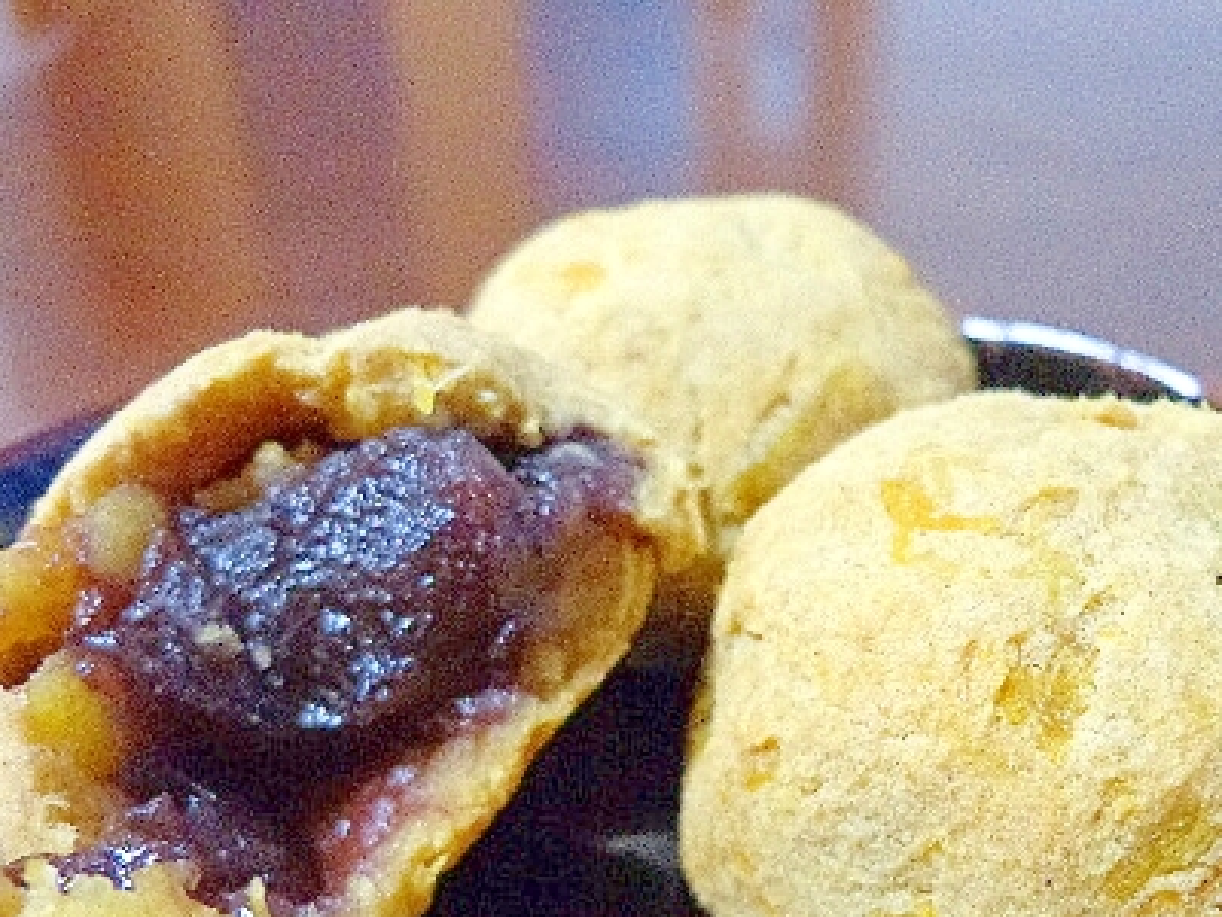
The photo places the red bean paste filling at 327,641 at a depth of 17.7 cm.
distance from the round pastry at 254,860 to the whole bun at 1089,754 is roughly 5.5 cm
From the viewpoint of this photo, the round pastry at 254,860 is 17.4 cm away.
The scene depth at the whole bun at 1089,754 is 16.6 cm.
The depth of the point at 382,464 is 17.8 cm.
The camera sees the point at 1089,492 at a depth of 17.5 cm.
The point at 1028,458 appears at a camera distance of 17.8 cm.
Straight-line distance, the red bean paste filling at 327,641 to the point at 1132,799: 5.4 cm.
